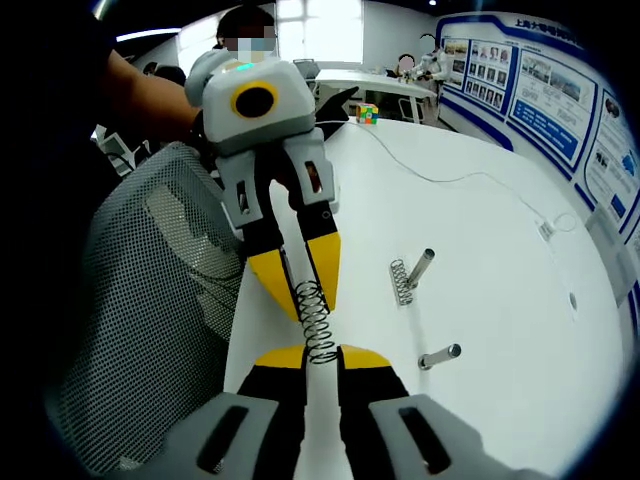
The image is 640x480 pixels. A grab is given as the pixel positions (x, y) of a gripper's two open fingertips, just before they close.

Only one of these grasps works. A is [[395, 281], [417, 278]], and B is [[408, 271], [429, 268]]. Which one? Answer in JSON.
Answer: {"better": "B", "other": "finger_hits_object"}

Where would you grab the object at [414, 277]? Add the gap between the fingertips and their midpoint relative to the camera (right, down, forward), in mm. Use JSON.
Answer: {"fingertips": [[398, 260], [438, 280]], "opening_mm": 49, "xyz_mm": [98, 25, 203]}

